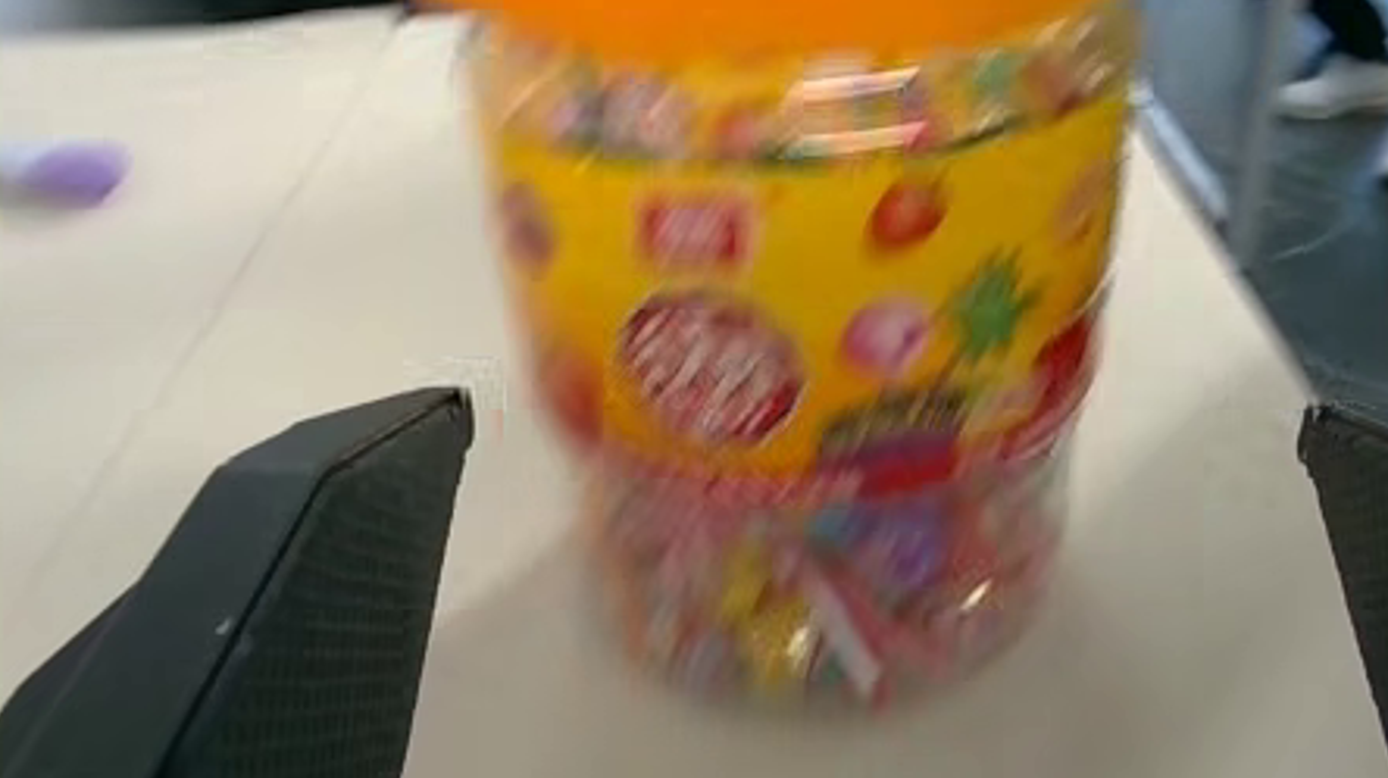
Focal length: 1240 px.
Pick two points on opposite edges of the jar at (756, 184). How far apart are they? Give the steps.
True size ≈ 11.1 cm
Opposite edges: (478, 140), (1111, 241)
Size in the image = sqrt((1111 - 478)^2 + (241 - 140)^2) = 641 px
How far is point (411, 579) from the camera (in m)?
0.087
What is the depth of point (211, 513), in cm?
7.1
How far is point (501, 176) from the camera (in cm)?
20.9
